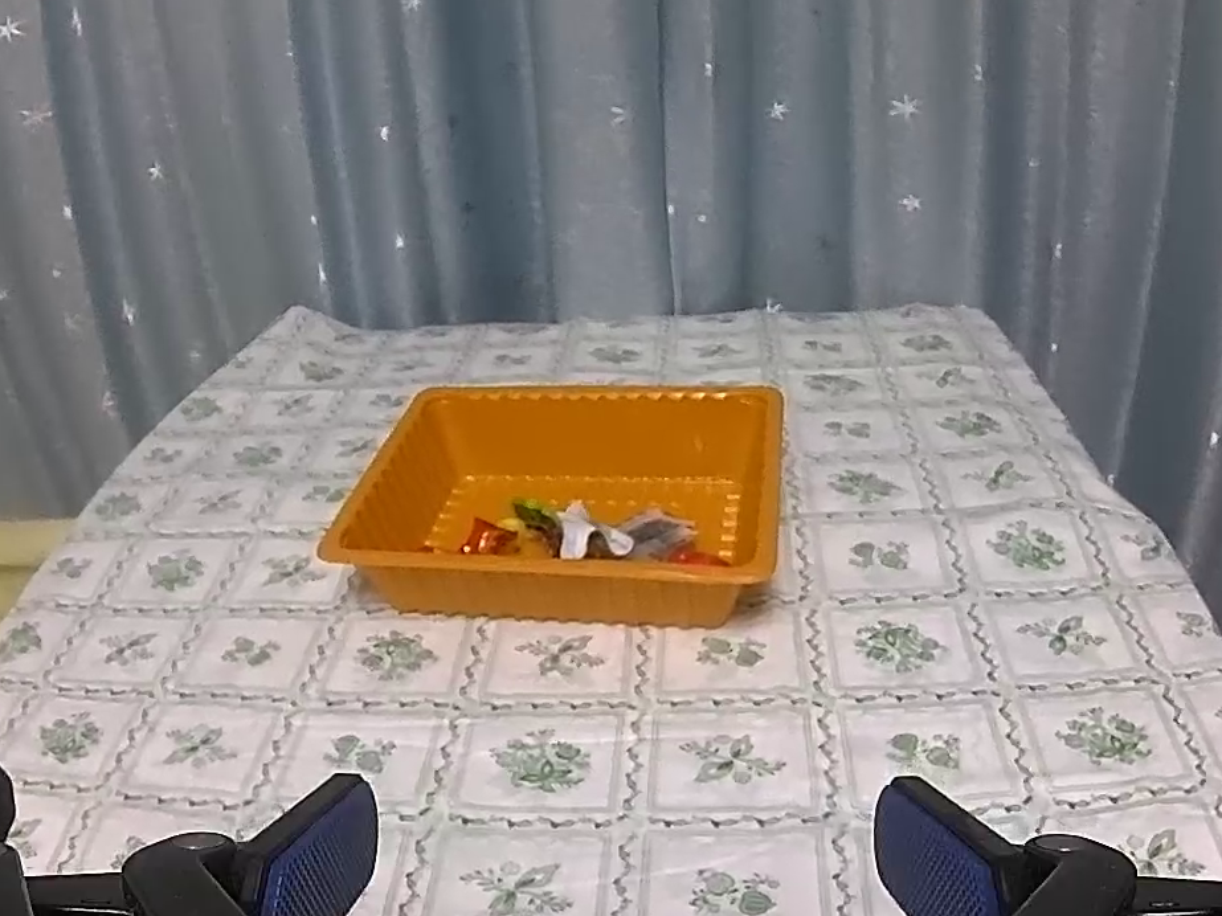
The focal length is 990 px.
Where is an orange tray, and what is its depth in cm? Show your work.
Location: (419, 487)
Edge pixels: (345, 504), (779, 507)
Apparent size = √((779 − 345)² + (507 − 504)²) = 434 px
Real size ≈ 27.6 cm
Distance from the camera = focal length × real size ÷ apparent size = 990 × 27.6 ÷ 434 = 63.0 cm
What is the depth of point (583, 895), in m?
0.439
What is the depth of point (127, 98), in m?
0.933
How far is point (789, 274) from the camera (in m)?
1.056
